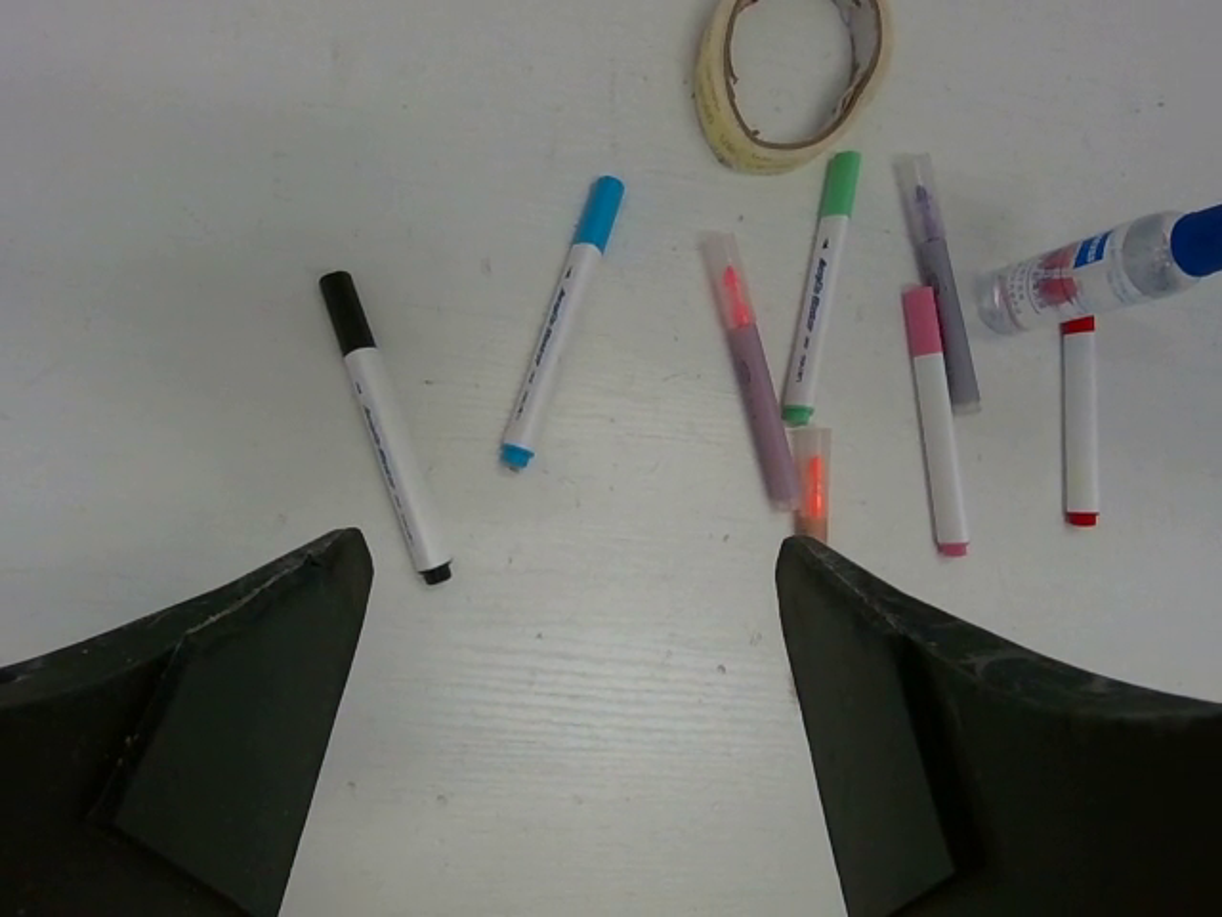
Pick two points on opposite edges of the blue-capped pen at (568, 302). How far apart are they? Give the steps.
Real size ~ 12.6 cm
Opposite edges: (509, 469), (613, 176)
Apparent size = sqrt((613 - 509)**2 + (469 - 176)**2) = 311 px
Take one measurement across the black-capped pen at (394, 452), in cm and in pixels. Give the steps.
Real size ~ 12.2 cm
Opposite edges: (334, 273), (439, 583)
Apparent size = sqrt((439 - 334)**2 + (583 - 273)**2) = 327 px
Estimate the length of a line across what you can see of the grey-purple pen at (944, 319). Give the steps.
Real size ~ 11.8 cm
Opposite edges: (910, 155), (963, 410)
Apparent size = sqrt((963 - 910)**2 + (410 - 155)**2) = 260 px
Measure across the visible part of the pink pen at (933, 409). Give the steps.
Real size ~ 12.3 cm
Opposite edges: (917, 288), (953, 557)
Apparent size = sqrt((953 - 917)**2 + (557 - 288)**2) = 271 px
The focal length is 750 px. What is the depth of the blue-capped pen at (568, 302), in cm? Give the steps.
Depth = focal length * real size / apparent size = 750 * 12.6 / 311 = 30.4 cm
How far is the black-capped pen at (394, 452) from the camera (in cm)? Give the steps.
Depth = focal length * real size / apparent size = 750 * 12.2 / 327 = 28.0 cm
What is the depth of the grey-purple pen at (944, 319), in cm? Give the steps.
Depth = focal length * real size / apparent size = 750 * 11.8 / 260 = 34.0 cm
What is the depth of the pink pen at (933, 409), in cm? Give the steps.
Depth = focal length * real size / apparent size = 750 * 12.3 / 271 = 34.0 cm
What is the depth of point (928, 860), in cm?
8.2
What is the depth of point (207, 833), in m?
0.09
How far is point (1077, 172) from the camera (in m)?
0.37
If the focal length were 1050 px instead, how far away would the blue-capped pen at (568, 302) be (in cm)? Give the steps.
Depth = focal length * real size / apparent size = 1050 * 12.6 / 311 = 42.5 cm
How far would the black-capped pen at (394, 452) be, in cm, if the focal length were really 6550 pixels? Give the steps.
Depth = focal length * real size / apparent size = 6550 * 12.2 / 327 = 244.4 cm
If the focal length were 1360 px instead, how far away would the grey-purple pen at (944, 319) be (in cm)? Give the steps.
Depth = focal length * real size / apparent size = 1360 * 11.8 / 260 = 61.7 cm
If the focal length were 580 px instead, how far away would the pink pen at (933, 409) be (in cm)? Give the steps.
Depth = focal length * real size / apparent size = 580 * 12.3 / 271 = 26.3 cm
